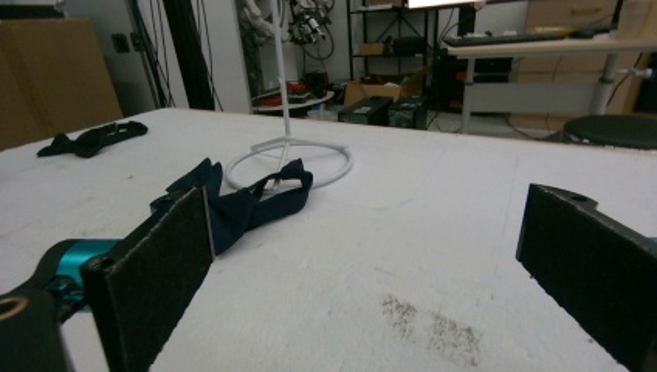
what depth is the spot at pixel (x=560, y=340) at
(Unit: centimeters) ~15.4 centimeters.
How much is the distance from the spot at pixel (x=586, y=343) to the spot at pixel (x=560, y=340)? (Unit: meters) ~0.011 meters.
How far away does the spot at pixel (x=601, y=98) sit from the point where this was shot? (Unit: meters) ~1.496 meters.
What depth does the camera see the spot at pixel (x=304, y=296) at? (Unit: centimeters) ~19.2 centimeters.
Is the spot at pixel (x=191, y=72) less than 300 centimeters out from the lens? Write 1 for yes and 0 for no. 1
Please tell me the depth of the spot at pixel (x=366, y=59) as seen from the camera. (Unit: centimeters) ~318.7 centimeters.
